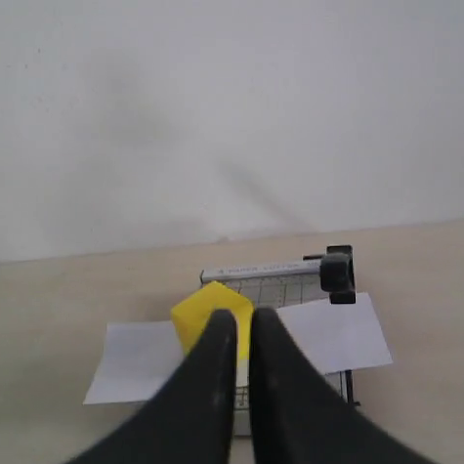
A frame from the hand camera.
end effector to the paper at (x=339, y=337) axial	12.3 in
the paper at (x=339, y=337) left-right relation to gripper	right
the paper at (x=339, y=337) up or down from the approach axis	down
